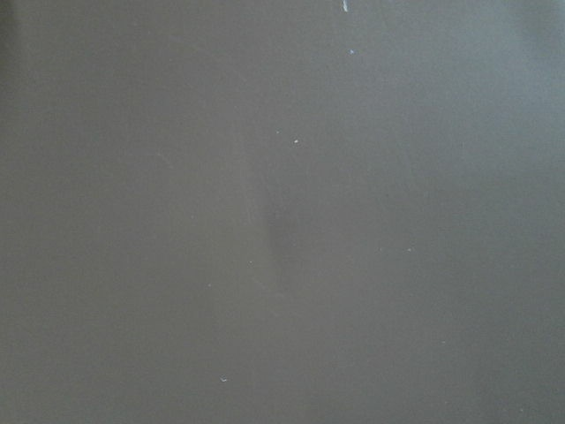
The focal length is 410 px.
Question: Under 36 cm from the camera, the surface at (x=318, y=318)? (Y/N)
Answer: Y

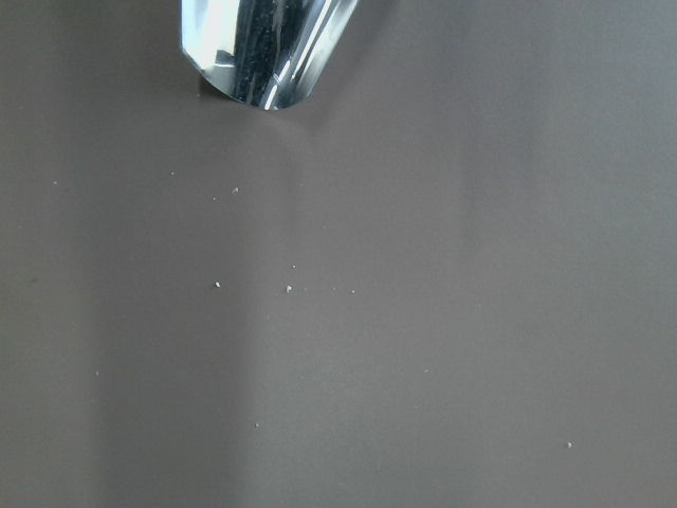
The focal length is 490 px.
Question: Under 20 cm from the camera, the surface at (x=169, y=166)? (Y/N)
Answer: N

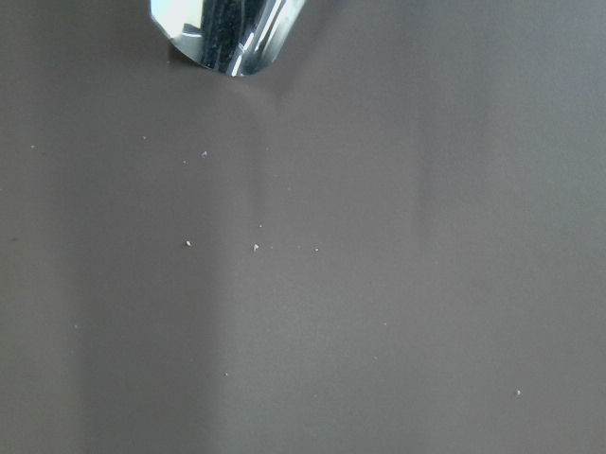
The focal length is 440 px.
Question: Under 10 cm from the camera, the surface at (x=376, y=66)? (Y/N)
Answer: N

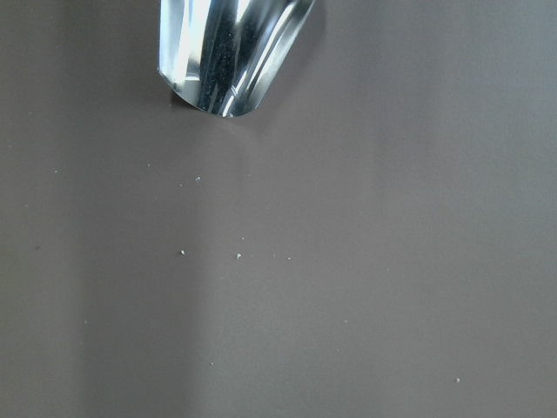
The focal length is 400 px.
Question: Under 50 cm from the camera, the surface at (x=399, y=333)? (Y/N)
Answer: Y

